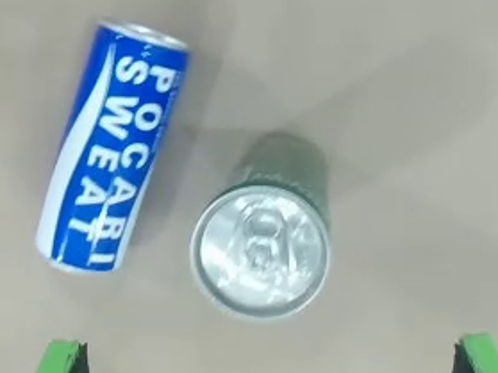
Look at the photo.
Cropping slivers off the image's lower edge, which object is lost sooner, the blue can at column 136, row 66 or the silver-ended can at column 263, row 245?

The silver-ended can.

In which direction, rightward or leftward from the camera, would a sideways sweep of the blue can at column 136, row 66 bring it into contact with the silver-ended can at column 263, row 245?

Rightward.

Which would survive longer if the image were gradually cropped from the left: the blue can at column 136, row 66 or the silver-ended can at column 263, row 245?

The silver-ended can.

